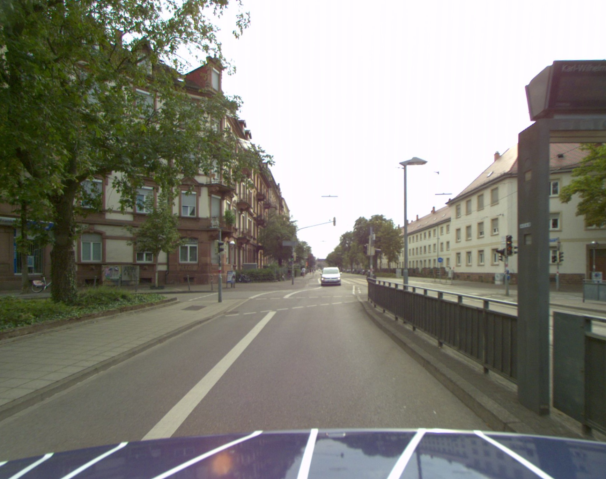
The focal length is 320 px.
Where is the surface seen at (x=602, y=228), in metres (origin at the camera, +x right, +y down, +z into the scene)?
(25.31, -0.85, 26.08)

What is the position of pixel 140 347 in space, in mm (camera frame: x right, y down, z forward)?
(-3435, 2290, 6669)

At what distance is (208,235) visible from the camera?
2661cm

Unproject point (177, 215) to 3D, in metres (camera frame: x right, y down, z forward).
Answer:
(-8.50, -1.55, 22.19)

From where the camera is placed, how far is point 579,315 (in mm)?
10364

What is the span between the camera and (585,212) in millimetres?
22915

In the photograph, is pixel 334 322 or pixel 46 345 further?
pixel 334 322

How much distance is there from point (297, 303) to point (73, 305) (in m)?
8.31

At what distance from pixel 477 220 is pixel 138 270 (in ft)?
109

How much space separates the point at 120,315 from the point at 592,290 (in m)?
18.1

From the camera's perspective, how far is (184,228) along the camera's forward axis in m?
25.8

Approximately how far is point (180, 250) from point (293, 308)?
15858 mm

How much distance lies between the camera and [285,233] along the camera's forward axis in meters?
41.1

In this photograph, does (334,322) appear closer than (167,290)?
Yes

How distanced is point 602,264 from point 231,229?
106ft

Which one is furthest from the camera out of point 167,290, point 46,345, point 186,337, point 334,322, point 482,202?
point 482,202

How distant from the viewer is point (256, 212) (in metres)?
44.0

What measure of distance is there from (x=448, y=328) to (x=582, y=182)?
83.8 feet

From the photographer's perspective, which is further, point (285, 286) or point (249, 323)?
point (285, 286)

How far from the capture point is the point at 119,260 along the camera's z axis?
925 inches

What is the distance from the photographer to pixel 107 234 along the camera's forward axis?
23201 mm

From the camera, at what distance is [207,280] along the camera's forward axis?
26162 mm

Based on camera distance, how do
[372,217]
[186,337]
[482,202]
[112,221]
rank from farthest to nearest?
[372,217], [482,202], [112,221], [186,337]
